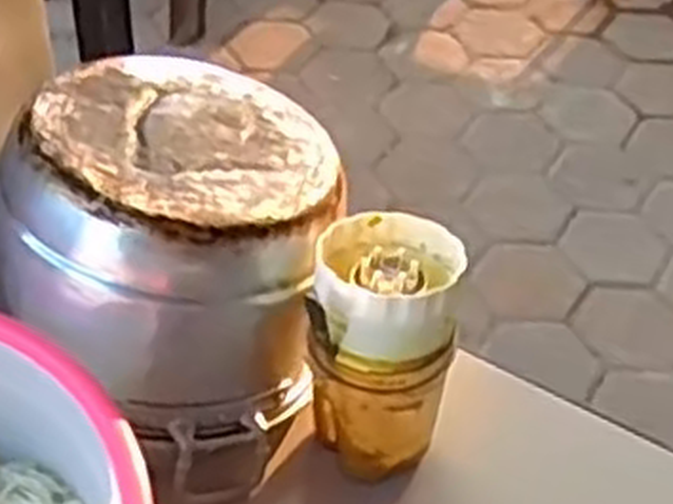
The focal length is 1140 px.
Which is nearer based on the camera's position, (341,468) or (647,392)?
(341,468)

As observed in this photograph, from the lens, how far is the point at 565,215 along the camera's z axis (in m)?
2.328

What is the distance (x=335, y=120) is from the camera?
99.61 inches

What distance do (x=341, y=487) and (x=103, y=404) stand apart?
7.60 inches

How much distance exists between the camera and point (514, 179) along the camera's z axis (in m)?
2.382

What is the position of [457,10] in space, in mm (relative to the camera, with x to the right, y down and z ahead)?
(307, -614, 2893)

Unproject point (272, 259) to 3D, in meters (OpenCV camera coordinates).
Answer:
(-0.037, 0.004, 0.663)

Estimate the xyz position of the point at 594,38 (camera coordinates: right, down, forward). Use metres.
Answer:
(0.636, -0.526, 2.816)

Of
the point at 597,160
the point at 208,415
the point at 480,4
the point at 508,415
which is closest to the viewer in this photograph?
the point at 208,415

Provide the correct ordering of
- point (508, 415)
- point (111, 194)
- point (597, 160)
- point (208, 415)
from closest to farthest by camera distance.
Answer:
1. point (111, 194)
2. point (208, 415)
3. point (508, 415)
4. point (597, 160)

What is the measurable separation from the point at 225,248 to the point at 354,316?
0.277 ft

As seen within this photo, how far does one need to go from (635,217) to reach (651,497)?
1.691 meters

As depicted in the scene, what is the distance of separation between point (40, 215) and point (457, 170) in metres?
1.790

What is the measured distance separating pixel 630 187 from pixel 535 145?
0.220m

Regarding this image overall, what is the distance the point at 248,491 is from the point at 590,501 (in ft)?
0.717

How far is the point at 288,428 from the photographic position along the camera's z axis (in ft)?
2.480

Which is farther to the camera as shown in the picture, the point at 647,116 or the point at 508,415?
the point at 647,116

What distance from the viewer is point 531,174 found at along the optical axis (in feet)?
7.903

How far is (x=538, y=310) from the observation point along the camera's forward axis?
2124 mm

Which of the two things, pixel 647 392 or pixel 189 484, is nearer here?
pixel 189 484

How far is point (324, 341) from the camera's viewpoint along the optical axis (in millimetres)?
661

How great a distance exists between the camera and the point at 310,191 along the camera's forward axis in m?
0.690

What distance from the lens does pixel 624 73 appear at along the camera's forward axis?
2.695m
